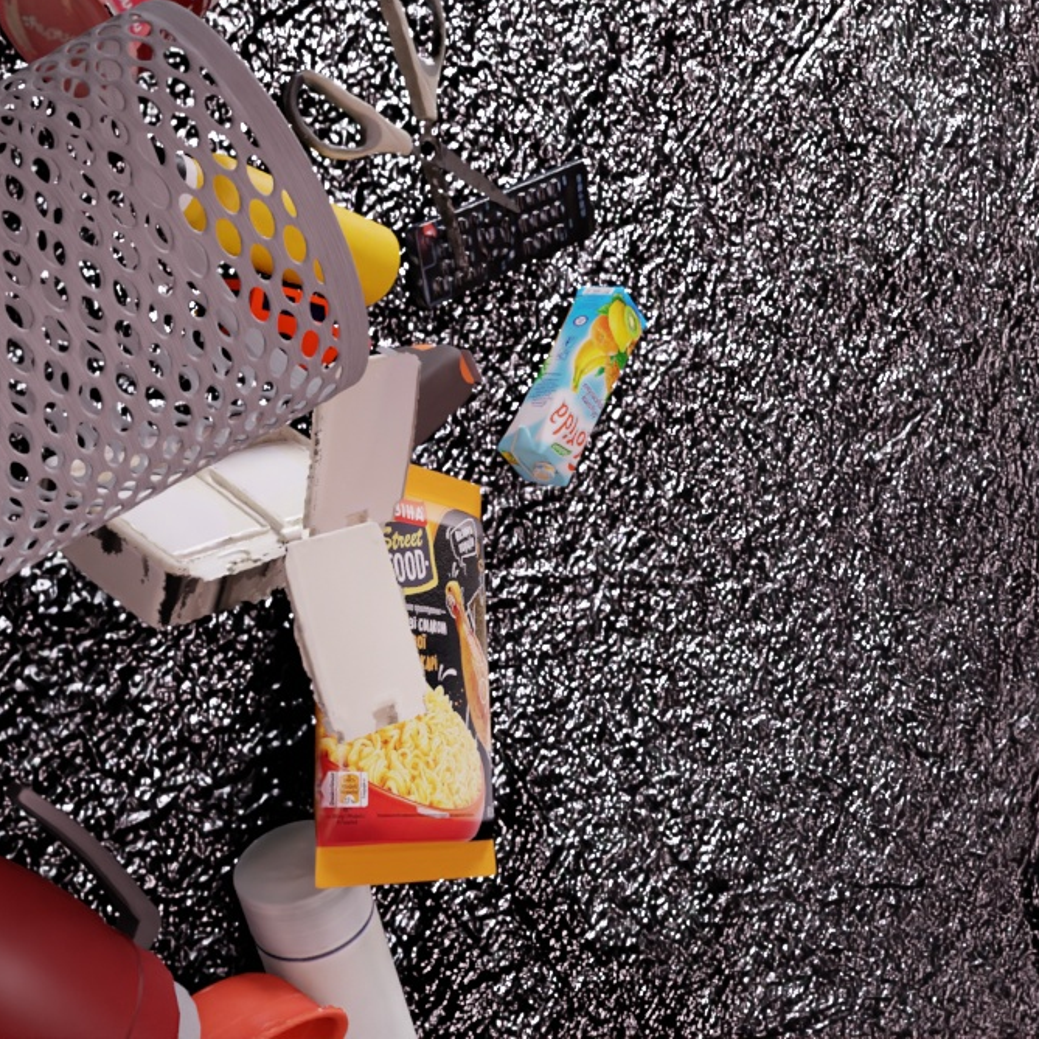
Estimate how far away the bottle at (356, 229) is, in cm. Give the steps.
Endpoints: (192, 183), (398, 276)
Real span ~ 10.7 cm
Span in the image = sqrt((398 - 192)**2 + (276 - 183)**2) = 226 px
Focal length ~ 1430 px
Depth = focal length * real span / span in the image = 1430 * 10.7 / 226 = 67.7 cm
